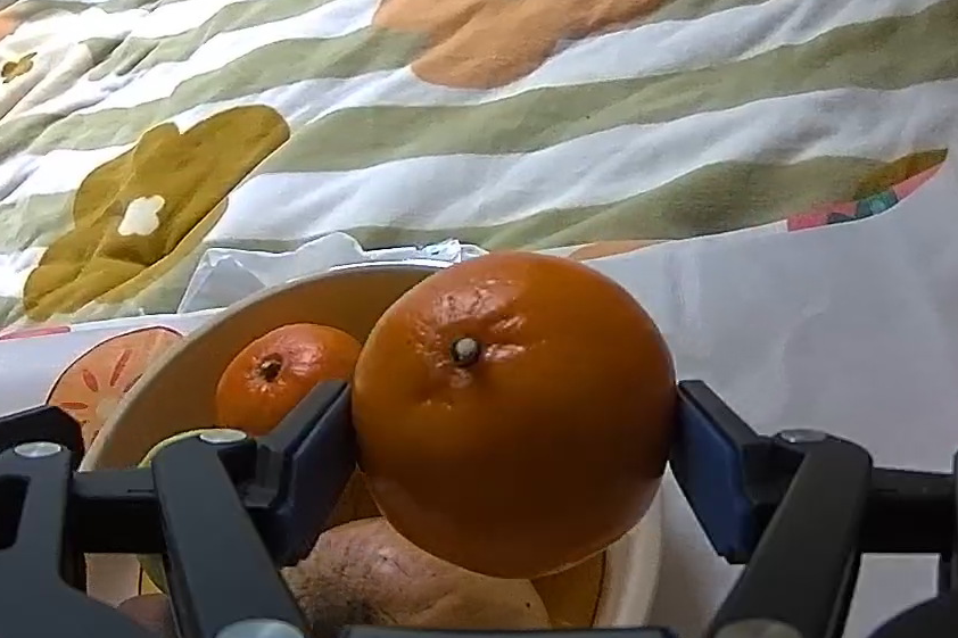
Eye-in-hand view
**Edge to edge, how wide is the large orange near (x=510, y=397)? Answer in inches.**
About 1.9 in across.

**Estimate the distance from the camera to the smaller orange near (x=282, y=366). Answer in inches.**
I'd say 10.0 in.

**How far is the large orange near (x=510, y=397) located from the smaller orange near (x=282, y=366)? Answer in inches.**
About 6.2 in, straight-line.

